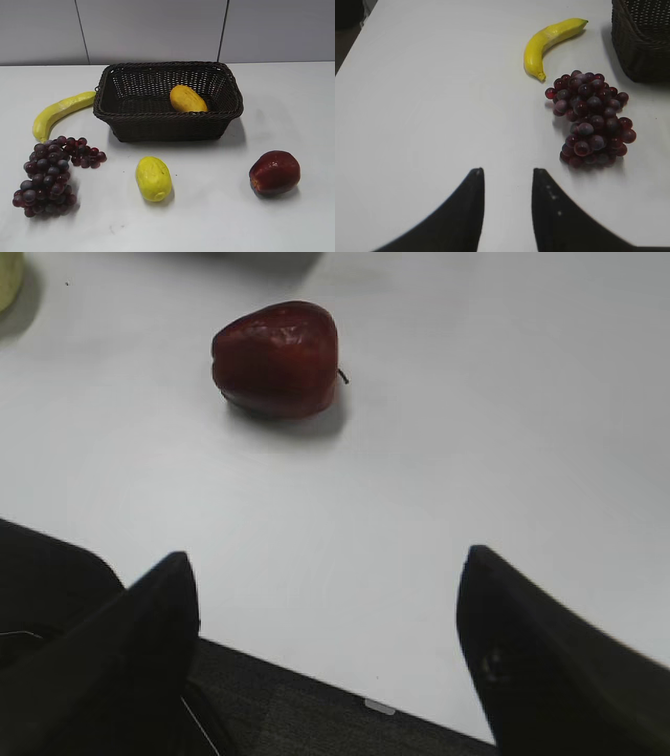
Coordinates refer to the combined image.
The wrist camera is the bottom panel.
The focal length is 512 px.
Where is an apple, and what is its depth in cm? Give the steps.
Position in the image: (278, 357)
Opposite edges: (214, 382), (338, 350)
Size in the image = √((338 - 214)² + (382 - 350)²) = 128 px
True size ≈ 7.3 cm
Depth = focal length · true size / size in the image = 512 · 7.3 / 128 = 29.2 cm
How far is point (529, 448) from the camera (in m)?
0.34
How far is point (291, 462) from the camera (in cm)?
31.9
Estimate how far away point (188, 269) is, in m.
0.37
